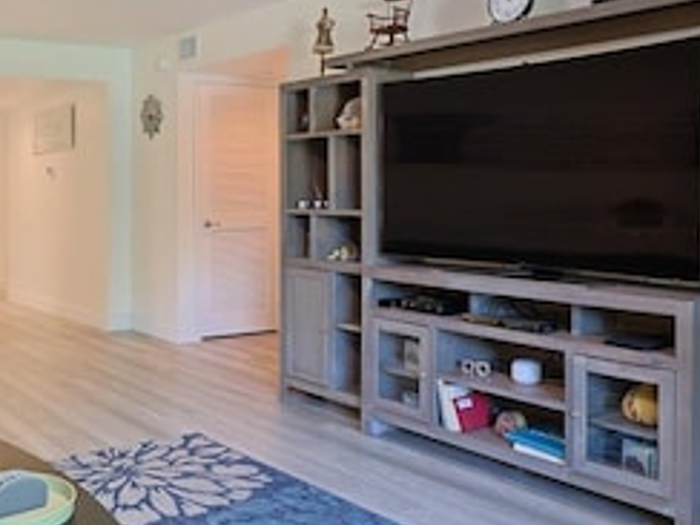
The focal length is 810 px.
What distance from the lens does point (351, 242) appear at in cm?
471

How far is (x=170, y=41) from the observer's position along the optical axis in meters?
6.16

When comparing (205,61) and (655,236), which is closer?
(655,236)

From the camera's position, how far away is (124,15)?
536 centimetres

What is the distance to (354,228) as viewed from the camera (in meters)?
4.71

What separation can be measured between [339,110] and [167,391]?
6.27 ft

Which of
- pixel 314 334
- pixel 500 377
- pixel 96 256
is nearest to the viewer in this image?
pixel 500 377

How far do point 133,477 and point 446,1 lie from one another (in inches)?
111

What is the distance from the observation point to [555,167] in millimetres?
3646

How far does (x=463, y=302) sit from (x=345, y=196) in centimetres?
88

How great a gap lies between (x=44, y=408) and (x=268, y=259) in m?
2.96

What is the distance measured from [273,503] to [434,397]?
39.9 inches

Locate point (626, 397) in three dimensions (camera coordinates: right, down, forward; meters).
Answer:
(0.95, 0.47, 3.41)

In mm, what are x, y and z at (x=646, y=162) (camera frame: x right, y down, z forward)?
(1047, -393, 3383)

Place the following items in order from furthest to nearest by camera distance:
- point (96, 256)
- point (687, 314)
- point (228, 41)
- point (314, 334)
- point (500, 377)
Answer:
point (96, 256), point (228, 41), point (314, 334), point (500, 377), point (687, 314)

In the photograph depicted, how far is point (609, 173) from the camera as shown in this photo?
3.49 metres

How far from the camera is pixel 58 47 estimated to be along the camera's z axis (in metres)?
6.21

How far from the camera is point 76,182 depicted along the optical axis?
281 inches

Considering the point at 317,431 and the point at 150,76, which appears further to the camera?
the point at 150,76

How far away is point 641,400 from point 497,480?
0.69 metres

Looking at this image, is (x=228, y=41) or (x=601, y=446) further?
(x=228, y=41)

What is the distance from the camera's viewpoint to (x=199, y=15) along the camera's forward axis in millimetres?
5520

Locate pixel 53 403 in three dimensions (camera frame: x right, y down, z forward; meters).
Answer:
(-1.65, 0.80, 4.36)
